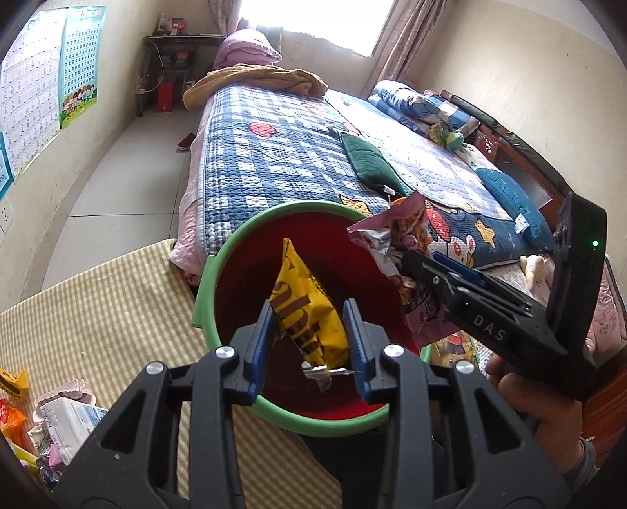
Query: What's the camera's distance to the surface at (x=406, y=186)?
Result: 2.3 ft
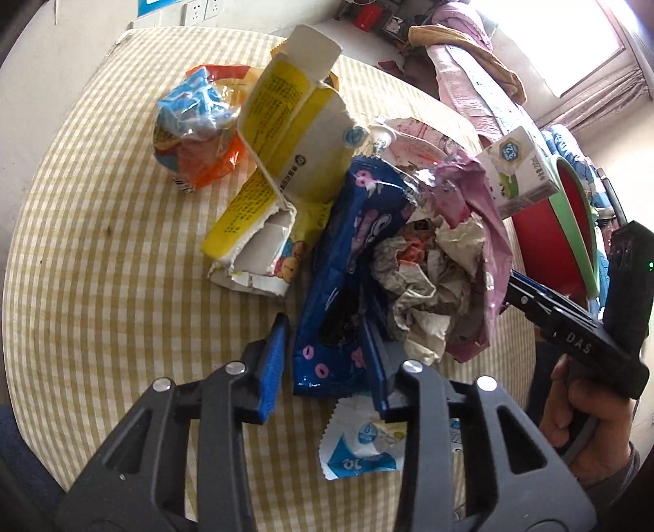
Query: What's the camera's distance to the surface at (x=278, y=401)?
Result: 0.4 ft
